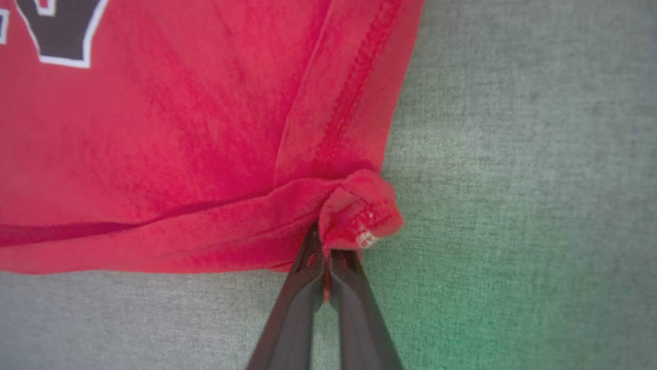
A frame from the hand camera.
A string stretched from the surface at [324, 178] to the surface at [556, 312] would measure 81 mm.
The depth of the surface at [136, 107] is 91 mm.
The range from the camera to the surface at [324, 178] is 84 mm.
